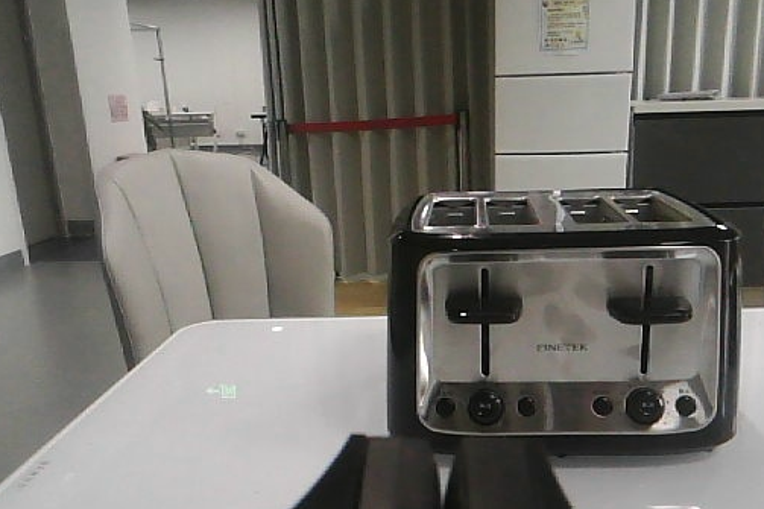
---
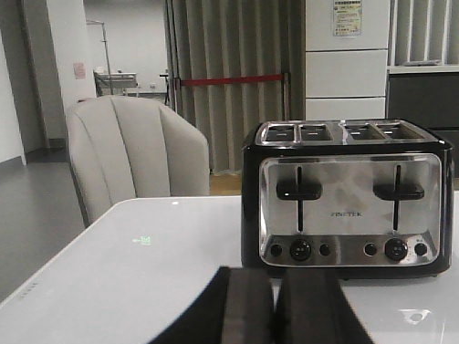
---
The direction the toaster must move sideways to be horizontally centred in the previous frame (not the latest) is left.
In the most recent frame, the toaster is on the right.
